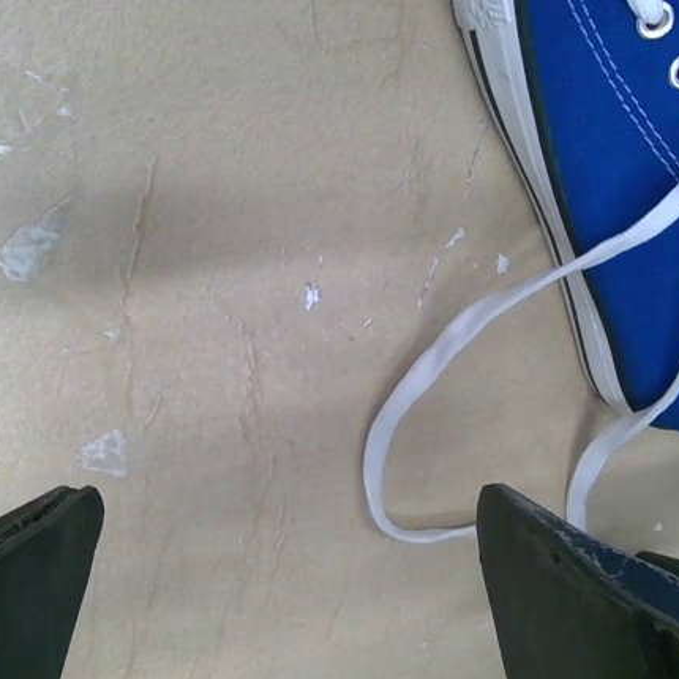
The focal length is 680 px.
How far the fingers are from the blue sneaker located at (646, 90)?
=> 15.5 centimetres
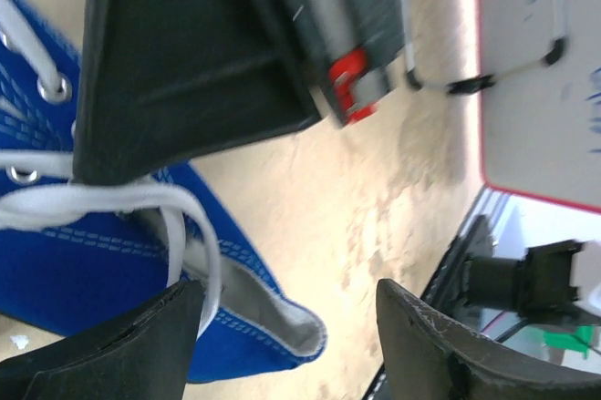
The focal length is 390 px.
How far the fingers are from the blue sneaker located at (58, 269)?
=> 8.0 centimetres
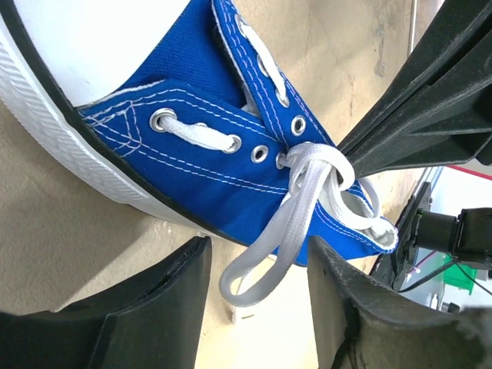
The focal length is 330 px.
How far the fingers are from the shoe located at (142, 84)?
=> 8.0 centimetres
